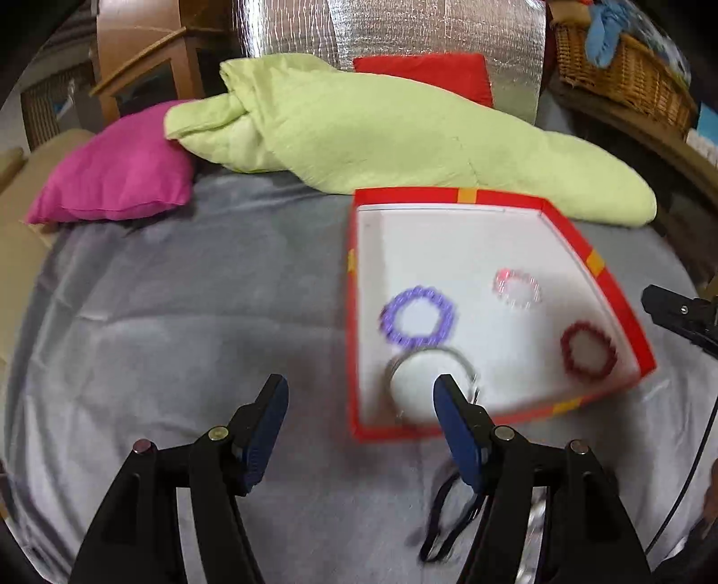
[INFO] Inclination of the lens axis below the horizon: 48 degrees
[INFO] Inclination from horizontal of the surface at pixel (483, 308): 0 degrees
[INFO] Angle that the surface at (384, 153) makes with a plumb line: 7 degrees
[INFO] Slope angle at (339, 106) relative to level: 49 degrees
